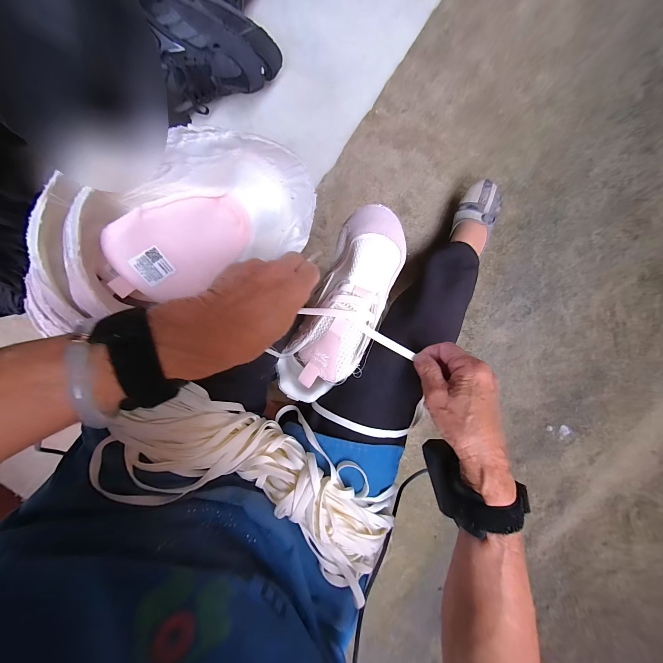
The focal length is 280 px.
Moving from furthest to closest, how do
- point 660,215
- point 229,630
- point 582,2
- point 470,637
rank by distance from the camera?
point 660,215, point 582,2, point 470,637, point 229,630

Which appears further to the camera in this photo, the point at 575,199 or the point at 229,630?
the point at 575,199

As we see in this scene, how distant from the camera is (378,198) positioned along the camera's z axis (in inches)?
24.95

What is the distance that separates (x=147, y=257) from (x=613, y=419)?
111.5cm

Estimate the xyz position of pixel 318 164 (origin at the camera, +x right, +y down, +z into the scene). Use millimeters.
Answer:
(-28, -364, 606)

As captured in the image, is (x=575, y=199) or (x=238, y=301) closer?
(x=238, y=301)

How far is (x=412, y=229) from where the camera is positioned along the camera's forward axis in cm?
65.1

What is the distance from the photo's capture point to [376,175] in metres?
0.618

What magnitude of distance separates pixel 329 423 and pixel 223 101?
2.132ft

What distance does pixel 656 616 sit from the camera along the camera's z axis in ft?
2.939

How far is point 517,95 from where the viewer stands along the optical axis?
636mm

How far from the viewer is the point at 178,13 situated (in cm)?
42.6

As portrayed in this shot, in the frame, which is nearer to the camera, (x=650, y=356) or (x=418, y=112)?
(x=418, y=112)

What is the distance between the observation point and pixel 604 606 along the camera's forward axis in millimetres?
875

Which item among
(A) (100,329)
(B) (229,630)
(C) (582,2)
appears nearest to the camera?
(A) (100,329)

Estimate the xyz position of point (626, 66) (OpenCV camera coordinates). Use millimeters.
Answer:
(687, -618, 649)

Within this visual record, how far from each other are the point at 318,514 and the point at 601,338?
86.6cm

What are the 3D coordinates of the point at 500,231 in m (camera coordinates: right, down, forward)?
(0.406, -0.240, 0.668)

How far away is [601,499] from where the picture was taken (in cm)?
81.0

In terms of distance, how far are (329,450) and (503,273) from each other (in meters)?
0.630

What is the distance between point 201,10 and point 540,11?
2.398ft

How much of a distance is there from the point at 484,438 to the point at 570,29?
969 millimetres

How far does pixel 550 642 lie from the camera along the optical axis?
897 mm
